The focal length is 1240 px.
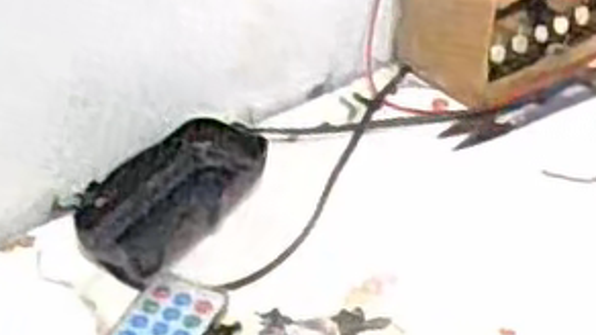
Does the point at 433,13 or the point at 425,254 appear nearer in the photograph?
the point at 425,254

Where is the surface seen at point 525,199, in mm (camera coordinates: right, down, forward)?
(120, 17, 647)

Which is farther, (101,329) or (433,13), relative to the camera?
(433,13)

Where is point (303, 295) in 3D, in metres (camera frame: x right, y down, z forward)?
(0.003, 0.061, 0.596)

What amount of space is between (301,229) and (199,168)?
0.07 m

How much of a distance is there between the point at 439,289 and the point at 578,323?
6.9cm

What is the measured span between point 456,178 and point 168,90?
6.22 inches

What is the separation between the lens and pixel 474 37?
681mm

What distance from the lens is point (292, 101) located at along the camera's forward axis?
28.03 inches

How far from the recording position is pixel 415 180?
0.66 meters

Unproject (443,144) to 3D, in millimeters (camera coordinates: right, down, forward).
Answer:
(81, -13, 687)

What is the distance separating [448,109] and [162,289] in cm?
21.3

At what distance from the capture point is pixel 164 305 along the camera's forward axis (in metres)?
0.58

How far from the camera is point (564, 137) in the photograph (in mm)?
687

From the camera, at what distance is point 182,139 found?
66.7 cm

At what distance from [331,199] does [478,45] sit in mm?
123

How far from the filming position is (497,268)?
24.00 inches

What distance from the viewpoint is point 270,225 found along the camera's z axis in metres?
0.63

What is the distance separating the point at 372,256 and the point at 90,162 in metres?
0.15

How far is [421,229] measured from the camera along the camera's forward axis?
2.069ft
